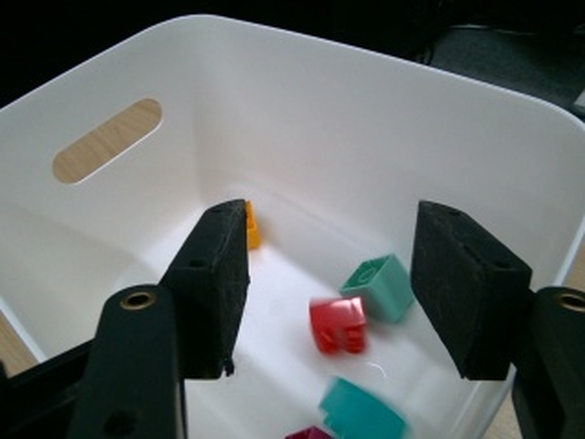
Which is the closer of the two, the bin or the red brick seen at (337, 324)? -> The bin.
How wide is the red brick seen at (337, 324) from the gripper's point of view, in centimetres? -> 3.3 centimetres.
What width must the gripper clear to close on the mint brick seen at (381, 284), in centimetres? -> 4.0 centimetres.
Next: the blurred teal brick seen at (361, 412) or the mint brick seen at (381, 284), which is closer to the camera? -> The blurred teal brick.
